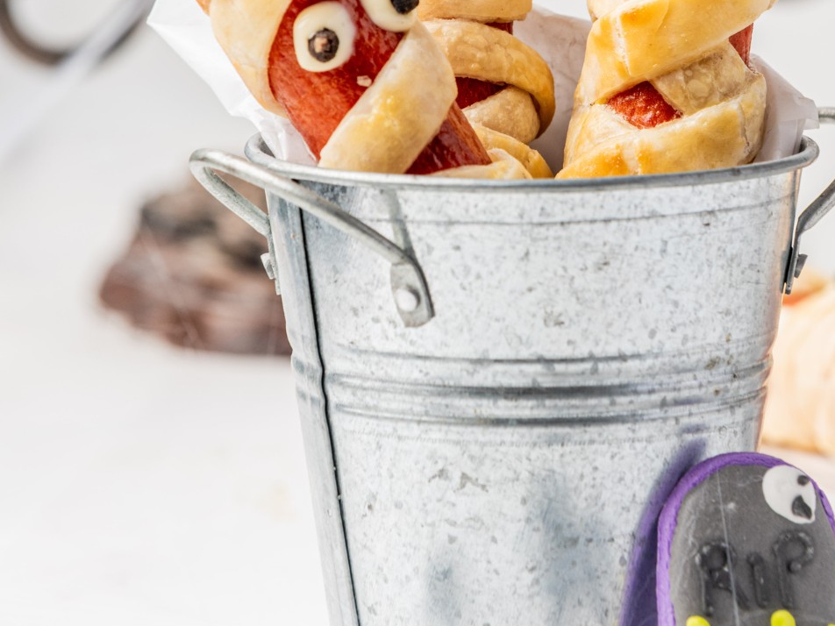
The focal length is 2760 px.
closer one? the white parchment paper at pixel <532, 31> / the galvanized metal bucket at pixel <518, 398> The galvanized metal bucket is closer to the camera.
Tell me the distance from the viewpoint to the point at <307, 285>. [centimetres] That's 52.1 cm.
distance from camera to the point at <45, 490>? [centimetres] Somewhere near 66.5 cm.
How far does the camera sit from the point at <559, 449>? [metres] Its depth is about 0.506 m.
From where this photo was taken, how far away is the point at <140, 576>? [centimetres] 60.4 cm from the camera.
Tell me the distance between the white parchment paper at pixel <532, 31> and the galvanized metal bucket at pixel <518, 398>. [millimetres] Best guess: 104 mm.
